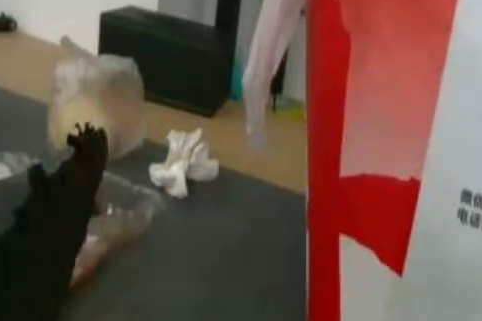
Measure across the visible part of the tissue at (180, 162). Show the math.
Actual size ~ 7.6 cm
Edge pixels: (151, 182), (205, 146)
Size in pixels = sqrt((205 - 151)**2 + (182 - 146)**2) = 65 px
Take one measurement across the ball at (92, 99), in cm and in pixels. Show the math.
Actual size ~ 10.2 cm
Edge pixels: (51, 96), (144, 103)
Size in pixels = sqrt((144 - 51)**2 + (103 - 96)**2) = 93 px
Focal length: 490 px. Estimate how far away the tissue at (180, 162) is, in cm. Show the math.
Distance from the camera = focal length * actual size / size in pixels = 490 * 7.6 / 65 = 57.3 cm
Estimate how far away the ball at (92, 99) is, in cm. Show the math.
Distance from the camera = focal length * actual size / size in pixels = 490 * 10.2 / 93 = 53.7 cm
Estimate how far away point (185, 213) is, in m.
0.51
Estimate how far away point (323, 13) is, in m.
0.25
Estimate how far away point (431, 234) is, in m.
0.19
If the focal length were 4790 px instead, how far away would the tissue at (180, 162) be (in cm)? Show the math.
Distance from the camera = focal length * actual size / size in pixels = 4790 * 7.6 / 65 = 560.1 cm
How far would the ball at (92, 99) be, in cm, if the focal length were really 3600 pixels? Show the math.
Distance from the camera = focal length * actual size / size in pixels = 3600 * 10.2 / 93 = 394.8 cm
